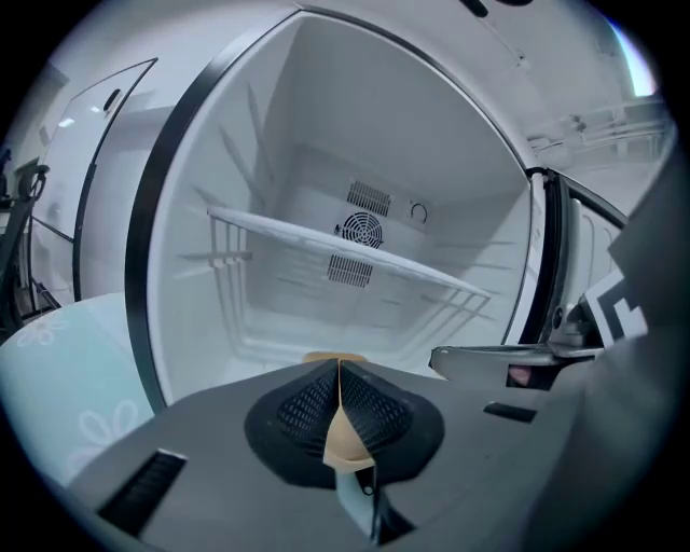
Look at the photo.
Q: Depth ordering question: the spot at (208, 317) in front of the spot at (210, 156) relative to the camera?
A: no
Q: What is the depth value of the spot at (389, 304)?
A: I'd say 351 millimetres.
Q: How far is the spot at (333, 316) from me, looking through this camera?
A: Around 319 millimetres.
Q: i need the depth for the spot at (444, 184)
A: About 258 millimetres from the camera.
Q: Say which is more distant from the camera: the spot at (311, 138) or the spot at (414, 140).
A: The spot at (311, 138) is more distant.
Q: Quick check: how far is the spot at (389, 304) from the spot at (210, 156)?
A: 363 millimetres
